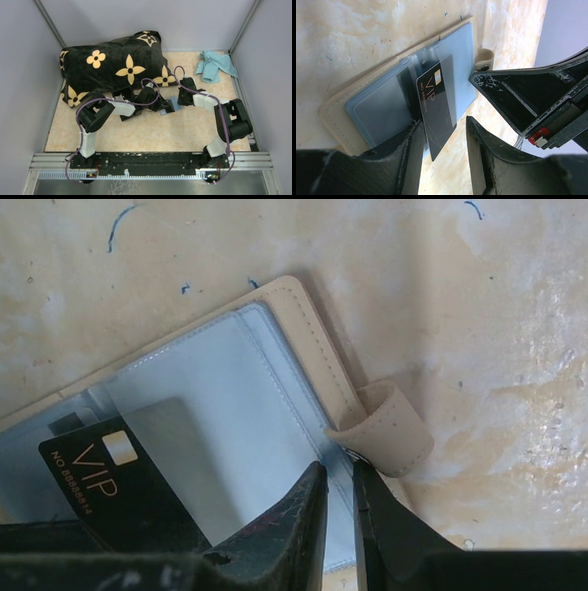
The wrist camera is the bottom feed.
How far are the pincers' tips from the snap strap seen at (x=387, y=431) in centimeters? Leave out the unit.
2.1
